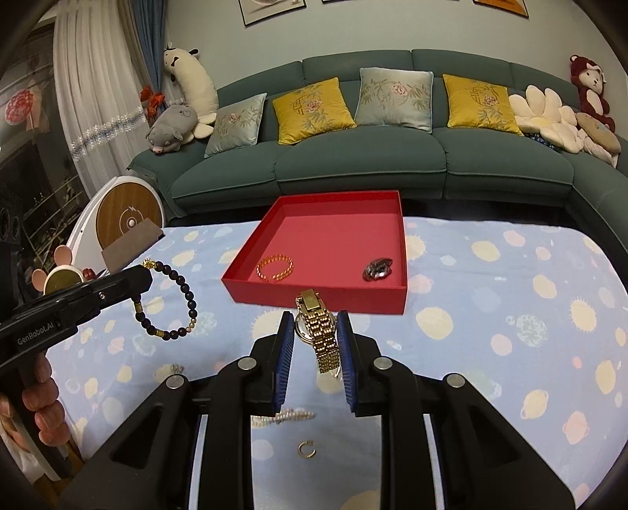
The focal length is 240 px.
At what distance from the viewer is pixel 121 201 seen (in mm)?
939

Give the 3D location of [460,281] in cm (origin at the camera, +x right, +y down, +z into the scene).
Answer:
(19.8, 3.7, 28.4)

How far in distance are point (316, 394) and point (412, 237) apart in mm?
282

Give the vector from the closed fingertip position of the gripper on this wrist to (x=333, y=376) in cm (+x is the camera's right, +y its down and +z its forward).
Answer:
(1.8, 9.0, 10.0)

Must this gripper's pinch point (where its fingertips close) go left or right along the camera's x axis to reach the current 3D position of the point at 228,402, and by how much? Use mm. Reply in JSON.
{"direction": "left", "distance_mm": 27}

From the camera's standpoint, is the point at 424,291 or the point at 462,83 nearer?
the point at 424,291

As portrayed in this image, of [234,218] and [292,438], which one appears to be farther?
[234,218]

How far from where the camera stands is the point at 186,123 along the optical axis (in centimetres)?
120.1

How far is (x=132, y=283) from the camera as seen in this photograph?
0.396 ft

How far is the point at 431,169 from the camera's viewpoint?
789 millimetres

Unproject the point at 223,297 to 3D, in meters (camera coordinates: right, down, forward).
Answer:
(-0.142, 0.067, 0.355)

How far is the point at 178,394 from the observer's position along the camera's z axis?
58 millimetres

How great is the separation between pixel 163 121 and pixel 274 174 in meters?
0.881

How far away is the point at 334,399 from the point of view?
20.7 cm

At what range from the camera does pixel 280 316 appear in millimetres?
307

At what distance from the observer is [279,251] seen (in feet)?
1.375

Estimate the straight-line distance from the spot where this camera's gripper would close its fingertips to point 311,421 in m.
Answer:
0.139

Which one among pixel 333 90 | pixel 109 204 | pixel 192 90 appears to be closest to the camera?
pixel 109 204

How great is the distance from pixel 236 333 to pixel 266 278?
3.95 inches

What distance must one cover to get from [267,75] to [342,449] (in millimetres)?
1835

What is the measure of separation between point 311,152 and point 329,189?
0.628 ft

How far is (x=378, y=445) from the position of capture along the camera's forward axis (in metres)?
0.160

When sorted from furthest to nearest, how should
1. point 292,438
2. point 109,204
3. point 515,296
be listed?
point 109,204
point 515,296
point 292,438

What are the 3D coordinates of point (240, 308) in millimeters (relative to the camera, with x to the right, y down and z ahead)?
(-107, 77, 332)

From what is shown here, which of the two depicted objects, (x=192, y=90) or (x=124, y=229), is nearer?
(x=124, y=229)

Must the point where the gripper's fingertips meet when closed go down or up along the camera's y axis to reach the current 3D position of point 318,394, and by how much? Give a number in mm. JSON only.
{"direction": "down", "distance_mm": 105}

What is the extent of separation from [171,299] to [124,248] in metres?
0.363
